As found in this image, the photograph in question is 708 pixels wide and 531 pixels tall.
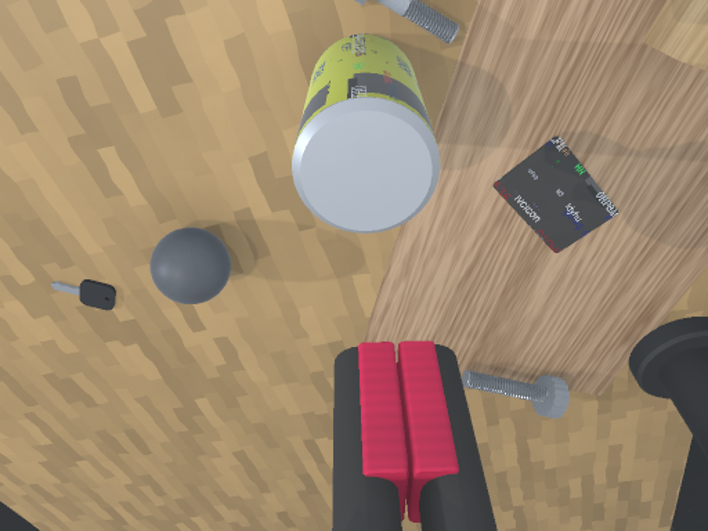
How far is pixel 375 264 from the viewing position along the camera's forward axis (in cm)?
40.0

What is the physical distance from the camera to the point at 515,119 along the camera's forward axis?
327 millimetres

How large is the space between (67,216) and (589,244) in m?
0.401

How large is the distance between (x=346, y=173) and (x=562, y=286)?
10.61 inches

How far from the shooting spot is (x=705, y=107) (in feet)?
1.054

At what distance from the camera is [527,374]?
1.566 feet

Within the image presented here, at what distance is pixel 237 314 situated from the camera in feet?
1.420

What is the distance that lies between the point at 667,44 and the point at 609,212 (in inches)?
4.94

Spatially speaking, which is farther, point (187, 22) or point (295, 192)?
point (295, 192)

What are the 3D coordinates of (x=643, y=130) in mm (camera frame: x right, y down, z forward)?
(194, -90, 331)

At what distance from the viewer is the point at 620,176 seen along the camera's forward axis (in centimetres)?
35.1

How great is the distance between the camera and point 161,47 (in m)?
0.301

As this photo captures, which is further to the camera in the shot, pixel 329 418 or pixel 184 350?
pixel 329 418

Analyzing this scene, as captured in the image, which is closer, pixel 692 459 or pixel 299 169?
pixel 299 169

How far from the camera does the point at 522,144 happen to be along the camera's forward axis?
337 mm

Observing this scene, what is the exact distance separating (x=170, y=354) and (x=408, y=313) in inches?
8.88

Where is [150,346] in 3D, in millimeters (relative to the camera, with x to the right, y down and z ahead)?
(-188, 75, 457)
